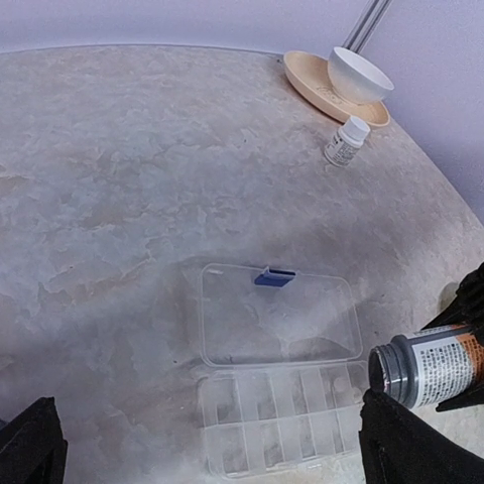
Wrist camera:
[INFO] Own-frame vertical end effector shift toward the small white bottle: up
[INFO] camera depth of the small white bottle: 0.373 m
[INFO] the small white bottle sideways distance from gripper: right 0.162 m
